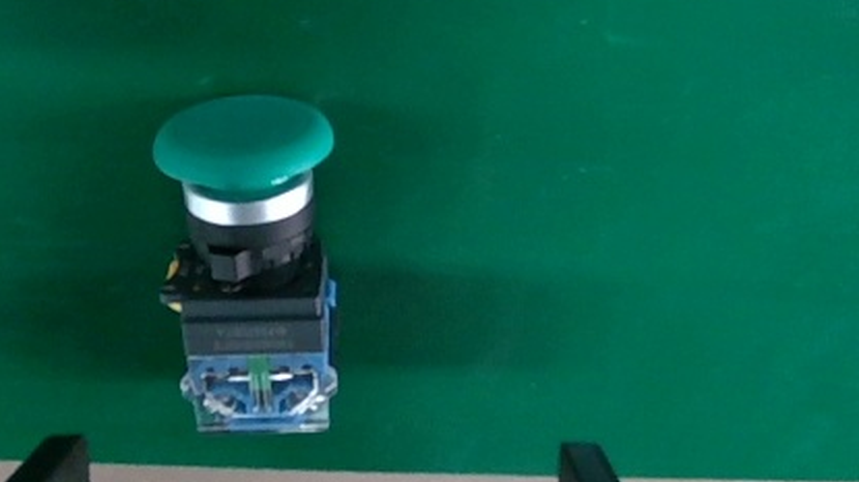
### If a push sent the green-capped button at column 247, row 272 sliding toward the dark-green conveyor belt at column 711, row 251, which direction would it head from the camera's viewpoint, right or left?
right

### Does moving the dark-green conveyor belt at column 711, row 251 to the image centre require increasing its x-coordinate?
no

